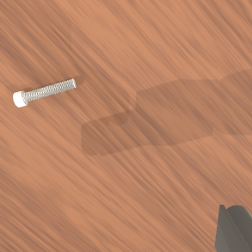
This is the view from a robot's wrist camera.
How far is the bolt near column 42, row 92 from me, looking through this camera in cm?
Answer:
19.6
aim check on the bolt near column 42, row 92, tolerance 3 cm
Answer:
Nope.
